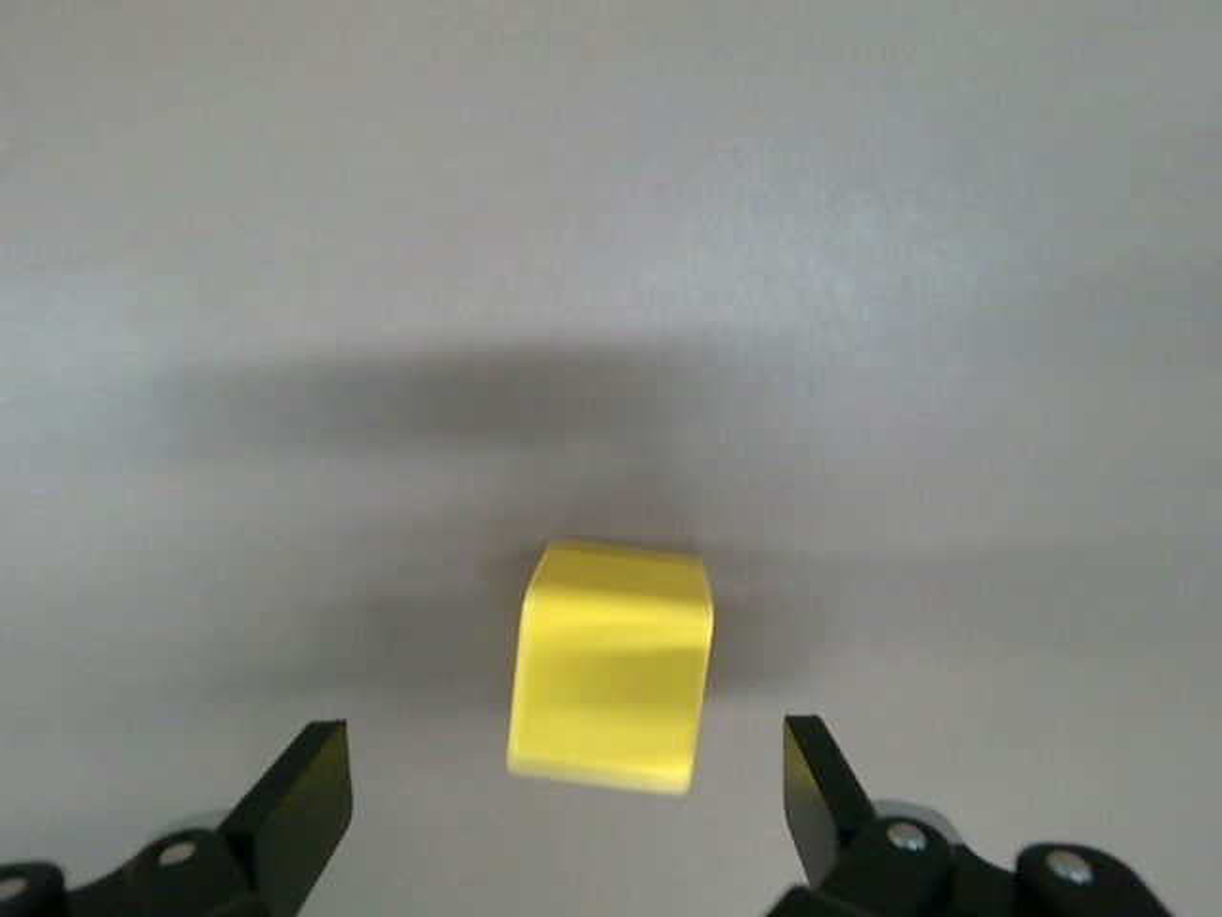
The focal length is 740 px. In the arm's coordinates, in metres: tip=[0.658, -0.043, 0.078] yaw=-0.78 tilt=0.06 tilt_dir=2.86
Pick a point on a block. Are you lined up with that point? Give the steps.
Block: pixel (611, 665)
Where the gripper would land: (578, 675)
Gap right in the image ≈ 0.009 m
Gap up in the image ≈ 0.003 m
Image right, in the arm's axes = (cos(yaw), sin(yaw)) = (cos(-0.78), sin(-0.78)) = (0.711, -0.703)
Image up, in the arm's axes = (-sin(yaw), cos(yaw)) = (0.703, 0.711)
Move = gap right × image right + gap up × image up = 0.009 × (0.711, -0.703) + 0.003 × (0.703, 0.711) = (0.009, -0.004) m
Target = tip + move = (0.658, -0.043) + (0.009, -0.004) = (0.667, -0.047) m
Distance to move = √(0.009² + (-0.004)²) = 0.010 m
Lined up (within 0.02 m)? 0.010 < 0.02, so yes
